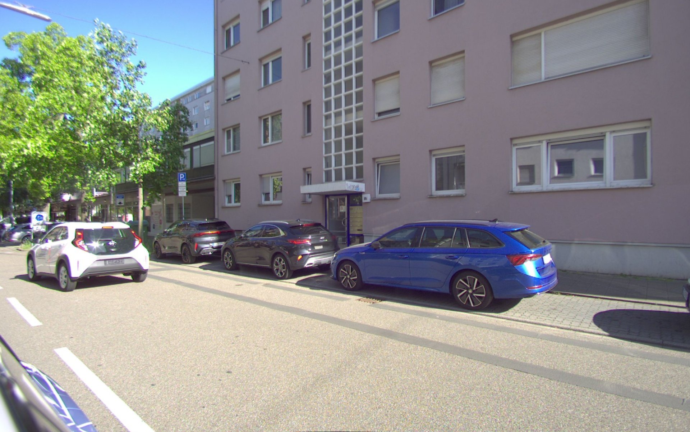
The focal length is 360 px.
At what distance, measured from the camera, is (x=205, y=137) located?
24841mm

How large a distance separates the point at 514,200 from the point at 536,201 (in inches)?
21.2

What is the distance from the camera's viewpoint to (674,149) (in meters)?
7.53

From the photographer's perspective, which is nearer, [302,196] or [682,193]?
[682,193]

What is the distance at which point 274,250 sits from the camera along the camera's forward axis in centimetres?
951

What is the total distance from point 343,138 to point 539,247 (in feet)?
30.8

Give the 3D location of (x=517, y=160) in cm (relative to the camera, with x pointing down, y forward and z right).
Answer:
(-146, 985, 488)

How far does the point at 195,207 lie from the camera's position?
28.5 metres

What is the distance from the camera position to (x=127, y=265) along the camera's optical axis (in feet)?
26.0

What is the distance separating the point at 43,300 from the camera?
700cm

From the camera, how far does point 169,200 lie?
28781 millimetres

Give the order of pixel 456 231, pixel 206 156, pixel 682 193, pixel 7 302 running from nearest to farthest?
pixel 456 231, pixel 7 302, pixel 682 193, pixel 206 156

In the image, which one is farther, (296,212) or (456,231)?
(296,212)

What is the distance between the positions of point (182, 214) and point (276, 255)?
856 inches

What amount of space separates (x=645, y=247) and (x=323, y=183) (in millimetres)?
10074

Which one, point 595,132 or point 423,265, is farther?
point 595,132

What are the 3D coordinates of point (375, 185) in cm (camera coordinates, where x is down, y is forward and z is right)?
(-101, 1295, 129)

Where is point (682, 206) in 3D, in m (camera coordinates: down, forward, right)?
(-0.16, 7.45, 7.13)

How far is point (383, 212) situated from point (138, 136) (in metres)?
13.4

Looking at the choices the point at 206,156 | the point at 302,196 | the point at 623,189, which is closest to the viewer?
the point at 623,189

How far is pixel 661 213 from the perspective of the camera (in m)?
7.67

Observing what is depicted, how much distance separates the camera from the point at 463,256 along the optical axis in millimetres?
6066

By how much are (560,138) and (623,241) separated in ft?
9.14
